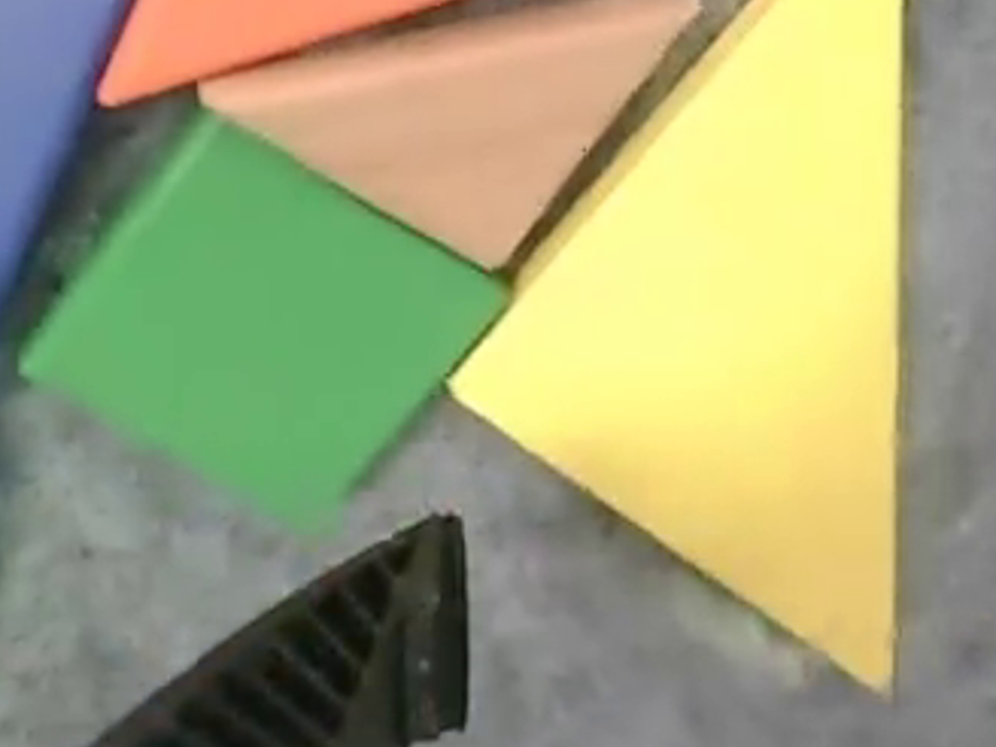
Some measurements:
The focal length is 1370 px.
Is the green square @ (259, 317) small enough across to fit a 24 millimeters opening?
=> no
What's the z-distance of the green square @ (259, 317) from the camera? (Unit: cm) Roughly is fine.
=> 14 centimeters
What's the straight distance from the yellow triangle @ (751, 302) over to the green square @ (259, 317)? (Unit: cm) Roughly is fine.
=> 5 centimeters
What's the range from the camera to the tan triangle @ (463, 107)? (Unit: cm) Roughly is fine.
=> 14 centimeters
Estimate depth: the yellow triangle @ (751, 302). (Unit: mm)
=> 151 millimeters
